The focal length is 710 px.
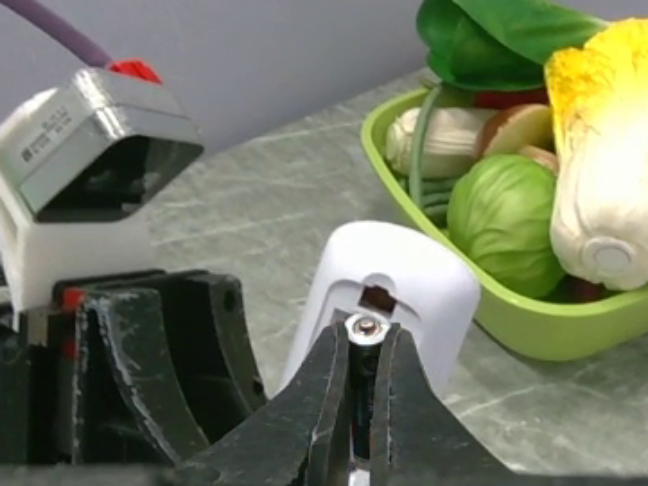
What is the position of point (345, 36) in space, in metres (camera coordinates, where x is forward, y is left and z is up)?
(0.757, -0.024, 0.220)

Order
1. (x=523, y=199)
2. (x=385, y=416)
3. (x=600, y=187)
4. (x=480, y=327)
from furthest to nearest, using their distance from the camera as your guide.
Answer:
(x=480, y=327), (x=523, y=199), (x=600, y=187), (x=385, y=416)

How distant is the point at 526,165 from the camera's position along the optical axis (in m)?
0.462

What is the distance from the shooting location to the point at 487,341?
0.486 metres

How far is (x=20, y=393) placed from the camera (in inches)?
7.88

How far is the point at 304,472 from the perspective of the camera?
0.247 feet

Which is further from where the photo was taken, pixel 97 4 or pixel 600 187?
pixel 97 4

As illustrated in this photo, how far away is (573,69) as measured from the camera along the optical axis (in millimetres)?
482

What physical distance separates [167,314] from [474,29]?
38.6 centimetres

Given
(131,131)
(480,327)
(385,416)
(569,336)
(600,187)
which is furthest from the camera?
(480,327)

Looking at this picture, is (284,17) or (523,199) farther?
(284,17)

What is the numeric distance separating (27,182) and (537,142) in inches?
16.13

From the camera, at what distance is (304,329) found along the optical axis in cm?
20.1

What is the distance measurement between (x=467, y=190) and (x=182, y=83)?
33.3 cm

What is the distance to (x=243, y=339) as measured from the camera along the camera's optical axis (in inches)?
9.56

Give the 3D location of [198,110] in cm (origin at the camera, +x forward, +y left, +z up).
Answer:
(70.8, 12.1, 13.0)

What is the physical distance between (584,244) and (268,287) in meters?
0.252

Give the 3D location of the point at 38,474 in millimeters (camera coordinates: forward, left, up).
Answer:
(36, 14, -11)

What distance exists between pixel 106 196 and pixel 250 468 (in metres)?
0.147

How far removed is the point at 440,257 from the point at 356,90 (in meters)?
0.642

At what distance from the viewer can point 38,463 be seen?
0.663 ft

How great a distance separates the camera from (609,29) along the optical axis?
18.53 inches
